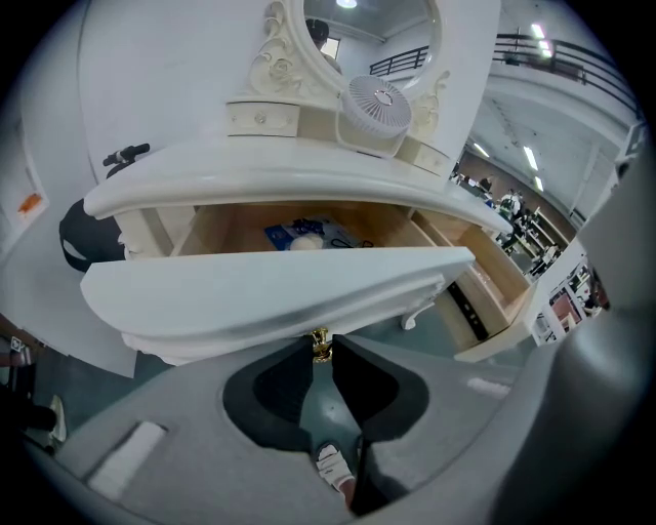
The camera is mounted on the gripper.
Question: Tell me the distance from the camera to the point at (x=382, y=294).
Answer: 11.7 centimeters

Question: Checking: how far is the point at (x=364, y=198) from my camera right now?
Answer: 16.5 centimeters

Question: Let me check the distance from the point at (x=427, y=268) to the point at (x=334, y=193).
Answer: 11.2 centimeters

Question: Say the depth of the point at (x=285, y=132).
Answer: 30.0 centimeters

